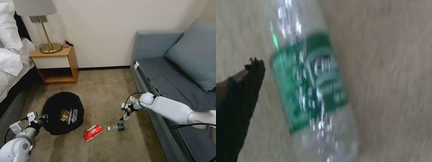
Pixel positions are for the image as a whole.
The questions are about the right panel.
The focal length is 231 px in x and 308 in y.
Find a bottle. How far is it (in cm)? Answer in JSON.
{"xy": [307, 59], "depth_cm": 20.4}
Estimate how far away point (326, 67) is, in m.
0.208
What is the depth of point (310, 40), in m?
0.209
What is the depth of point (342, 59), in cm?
24.8
